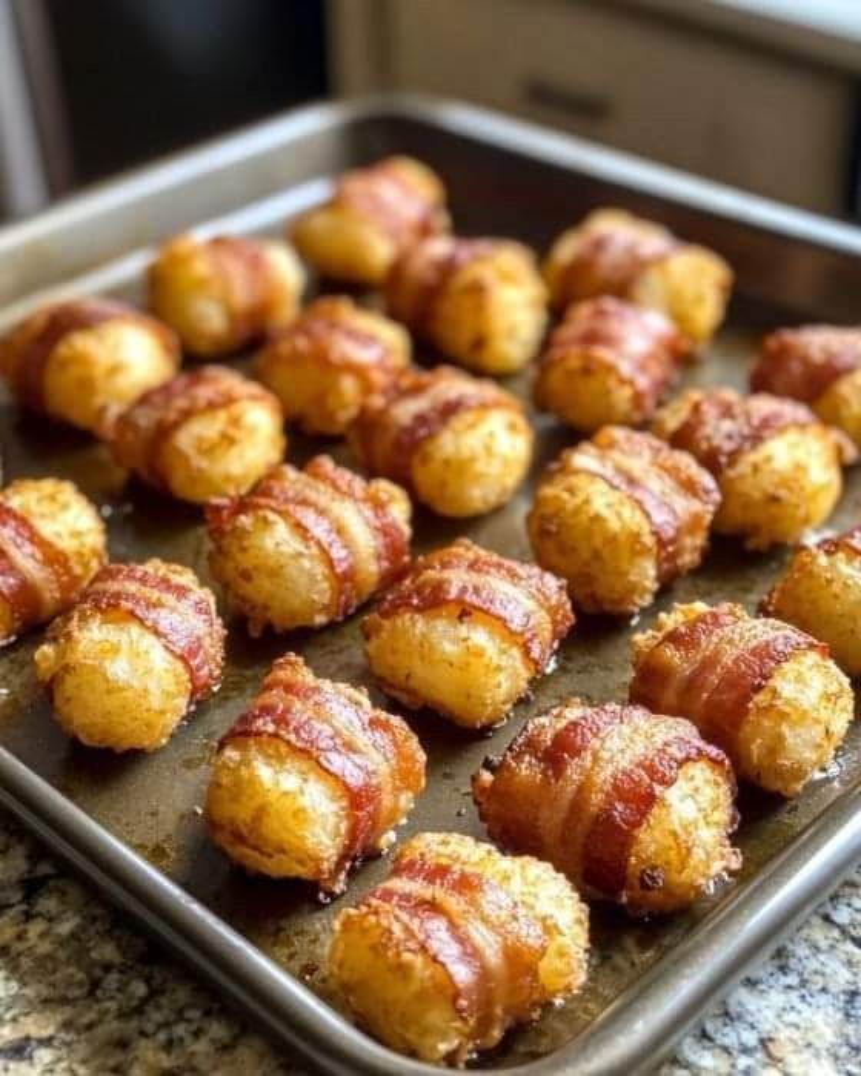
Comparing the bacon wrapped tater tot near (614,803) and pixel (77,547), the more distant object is pixel (77,547).
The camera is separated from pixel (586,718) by 35.4 cm.
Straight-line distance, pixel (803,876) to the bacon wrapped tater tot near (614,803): 2.7 cm.
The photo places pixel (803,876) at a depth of 33.6 cm.
